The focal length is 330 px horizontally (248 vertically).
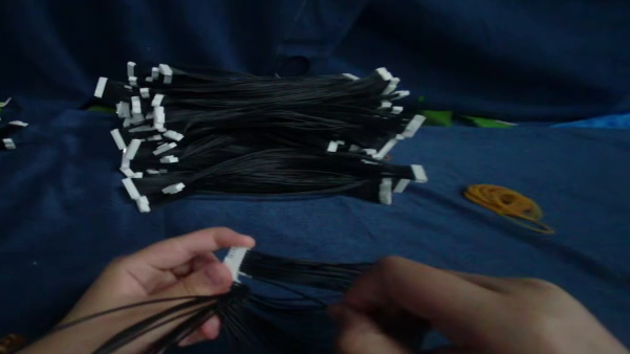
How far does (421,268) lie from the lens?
159mm

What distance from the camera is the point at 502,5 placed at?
0.531 m

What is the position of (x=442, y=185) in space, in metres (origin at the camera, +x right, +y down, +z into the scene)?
(0.132, 0.012, 0.474)

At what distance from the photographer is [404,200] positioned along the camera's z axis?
0.428 metres

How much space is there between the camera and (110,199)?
0.947ft

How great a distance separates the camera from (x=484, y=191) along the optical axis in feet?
1.549

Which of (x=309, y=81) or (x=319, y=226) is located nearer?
(x=319, y=226)

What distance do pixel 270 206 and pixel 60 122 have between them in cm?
32.9

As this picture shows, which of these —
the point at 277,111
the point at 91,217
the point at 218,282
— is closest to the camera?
the point at 218,282

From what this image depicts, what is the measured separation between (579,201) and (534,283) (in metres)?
0.382

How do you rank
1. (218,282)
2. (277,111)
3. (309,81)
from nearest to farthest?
1. (218,282)
2. (277,111)
3. (309,81)

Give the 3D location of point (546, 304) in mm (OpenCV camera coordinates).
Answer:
(65, 52, 144)

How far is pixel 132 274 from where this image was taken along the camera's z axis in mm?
165

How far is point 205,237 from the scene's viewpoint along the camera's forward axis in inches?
7.11

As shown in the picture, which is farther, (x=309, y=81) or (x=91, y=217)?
(x=309, y=81)

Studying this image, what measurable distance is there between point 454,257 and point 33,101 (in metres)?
0.566

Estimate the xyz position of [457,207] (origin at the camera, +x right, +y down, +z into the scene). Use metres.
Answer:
(0.133, 0.041, 0.436)

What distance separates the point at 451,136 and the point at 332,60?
243 mm

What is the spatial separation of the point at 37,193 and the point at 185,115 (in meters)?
0.189

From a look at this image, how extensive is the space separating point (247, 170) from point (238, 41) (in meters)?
0.237

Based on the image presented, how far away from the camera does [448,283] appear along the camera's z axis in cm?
15.1

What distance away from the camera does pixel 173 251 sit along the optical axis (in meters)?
0.175
